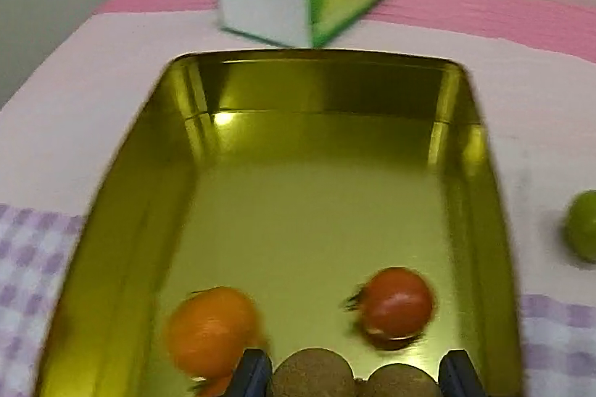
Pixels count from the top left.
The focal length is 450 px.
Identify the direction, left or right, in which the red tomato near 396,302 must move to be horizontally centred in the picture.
Left
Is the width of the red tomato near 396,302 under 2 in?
Yes
